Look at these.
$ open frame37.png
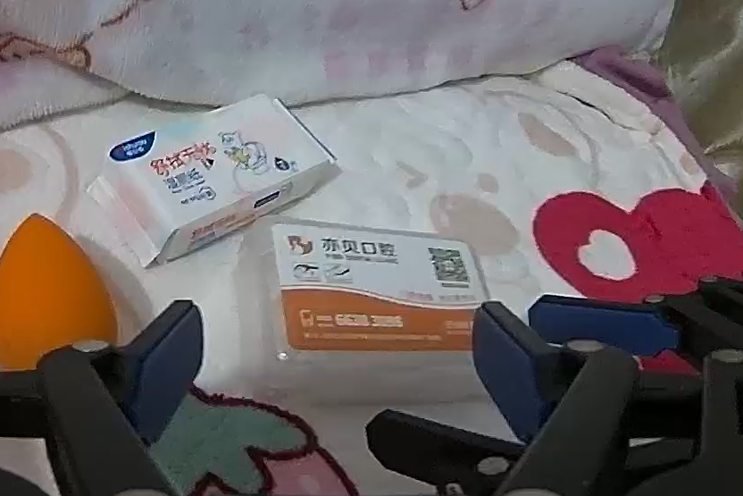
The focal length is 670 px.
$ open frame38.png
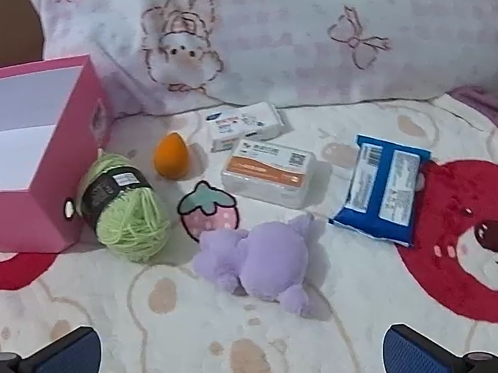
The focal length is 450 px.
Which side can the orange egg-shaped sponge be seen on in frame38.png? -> left
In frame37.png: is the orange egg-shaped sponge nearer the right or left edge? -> left
